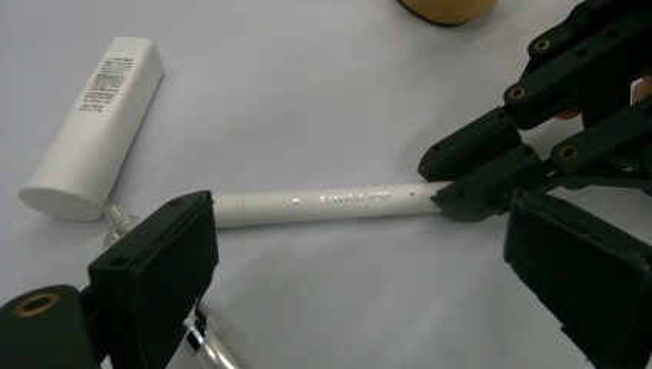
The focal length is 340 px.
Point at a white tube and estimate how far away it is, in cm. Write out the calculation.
Pixel: (252, 209)
Opposite edges: (330, 190), (332, 219)
Size in pixels = √((332 − 330)² + (219 − 190)²) = 29 px
Real size ≈ 1.2 cm
Depth = focal length × real size ÷ size in pixels = 340 × 1.2 ÷ 29 = 14.1 cm
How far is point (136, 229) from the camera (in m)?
0.071
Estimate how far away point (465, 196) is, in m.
0.125
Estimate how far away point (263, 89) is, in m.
0.177
